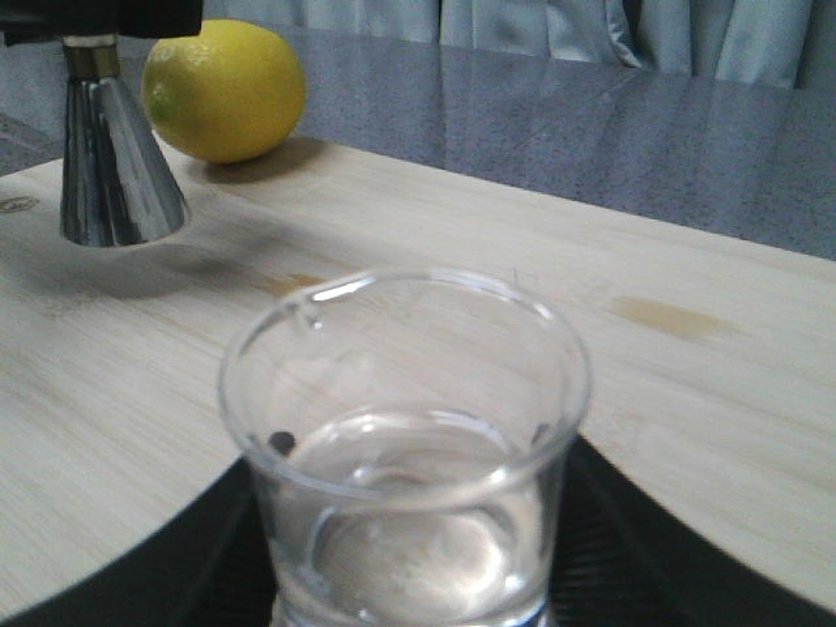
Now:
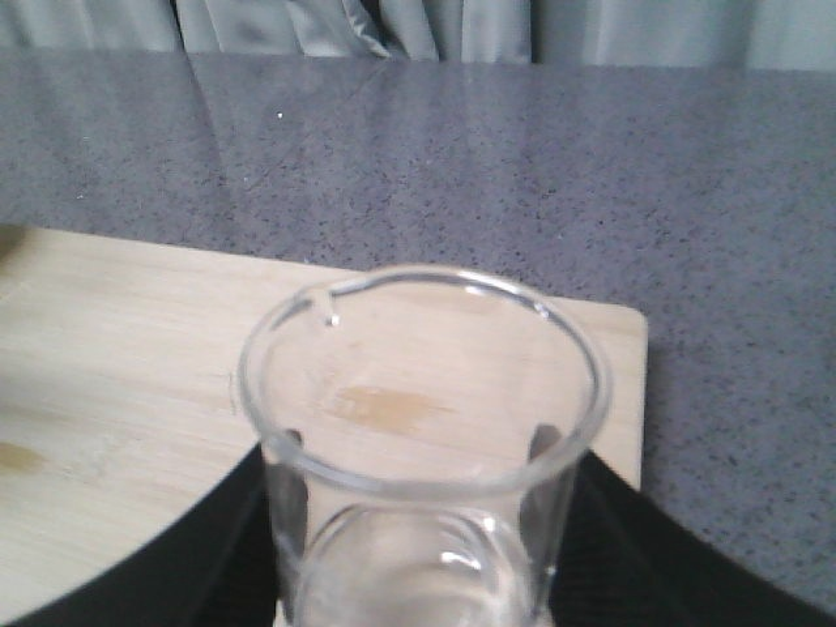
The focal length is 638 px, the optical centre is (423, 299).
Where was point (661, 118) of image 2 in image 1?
out of view
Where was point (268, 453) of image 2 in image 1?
on the gripper
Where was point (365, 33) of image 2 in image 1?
[620, 41]
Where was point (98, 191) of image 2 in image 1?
[371, 134]
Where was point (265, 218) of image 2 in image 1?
[522, 174]
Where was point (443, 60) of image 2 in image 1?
[695, 76]
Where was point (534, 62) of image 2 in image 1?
[797, 87]
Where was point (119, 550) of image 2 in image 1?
[430, 370]
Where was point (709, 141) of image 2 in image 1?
out of view
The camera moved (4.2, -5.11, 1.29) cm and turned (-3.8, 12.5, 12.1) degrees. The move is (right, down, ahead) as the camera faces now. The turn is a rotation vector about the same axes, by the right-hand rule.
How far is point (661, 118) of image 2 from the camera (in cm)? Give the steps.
Same point in image 1: out of view, so can't triangulate
Estimated depth ~ 40.6 cm
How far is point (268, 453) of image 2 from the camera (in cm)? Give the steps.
Same point in image 1: it moves with the camera, so can't triangulate
Estimated depth ~ 10.2 cm
